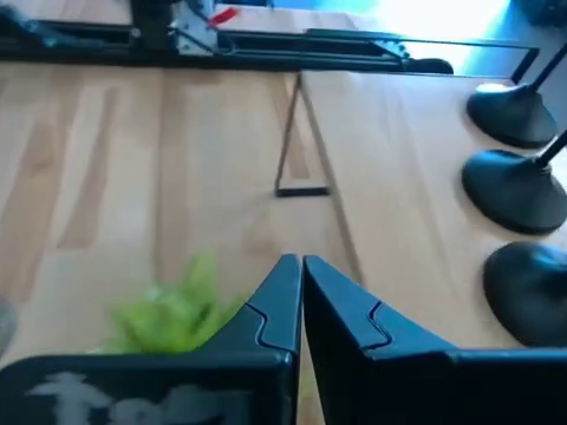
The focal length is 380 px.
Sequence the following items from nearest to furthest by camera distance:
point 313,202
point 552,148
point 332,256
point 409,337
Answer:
1. point 409,337
2. point 552,148
3. point 332,256
4. point 313,202

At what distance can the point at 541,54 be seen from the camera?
255.4 centimetres

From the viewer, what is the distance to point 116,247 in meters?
0.351

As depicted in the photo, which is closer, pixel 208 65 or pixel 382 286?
pixel 382 286

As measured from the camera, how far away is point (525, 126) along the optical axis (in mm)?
290

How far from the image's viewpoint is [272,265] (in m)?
0.367

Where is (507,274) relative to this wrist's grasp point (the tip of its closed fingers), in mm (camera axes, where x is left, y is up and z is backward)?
(-112, -15, -99)

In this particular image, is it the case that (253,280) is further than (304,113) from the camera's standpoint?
No

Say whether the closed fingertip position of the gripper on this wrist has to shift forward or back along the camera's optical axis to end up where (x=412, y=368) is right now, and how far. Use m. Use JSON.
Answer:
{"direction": "back", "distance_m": 0.062}

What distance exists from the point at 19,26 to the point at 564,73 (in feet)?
9.888

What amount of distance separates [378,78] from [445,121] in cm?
6.5

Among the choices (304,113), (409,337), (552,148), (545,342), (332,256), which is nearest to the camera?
(409,337)

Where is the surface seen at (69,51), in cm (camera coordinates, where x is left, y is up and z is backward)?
(27.7, 20.8, -48.4)

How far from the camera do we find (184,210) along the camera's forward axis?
1.272 feet

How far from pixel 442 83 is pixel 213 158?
245 mm

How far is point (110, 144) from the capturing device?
1.392 feet

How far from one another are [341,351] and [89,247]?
1.093 feet

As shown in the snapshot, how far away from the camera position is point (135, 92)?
1.587 feet

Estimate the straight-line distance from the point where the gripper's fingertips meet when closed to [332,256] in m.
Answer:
0.278

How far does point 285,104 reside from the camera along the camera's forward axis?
515 mm

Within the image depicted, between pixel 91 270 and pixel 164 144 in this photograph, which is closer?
pixel 91 270

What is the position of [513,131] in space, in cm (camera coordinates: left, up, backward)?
(-17.0, 6.0, -28.8)

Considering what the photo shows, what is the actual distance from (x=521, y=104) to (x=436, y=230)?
0.472 ft

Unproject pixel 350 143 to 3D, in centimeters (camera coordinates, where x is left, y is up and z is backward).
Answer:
(-4.5, 4.7, -26.5)

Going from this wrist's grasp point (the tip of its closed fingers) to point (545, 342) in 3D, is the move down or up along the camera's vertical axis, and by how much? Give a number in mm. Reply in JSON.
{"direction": "down", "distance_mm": 47}

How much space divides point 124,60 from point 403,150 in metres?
0.410

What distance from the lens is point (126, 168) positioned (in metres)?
0.409
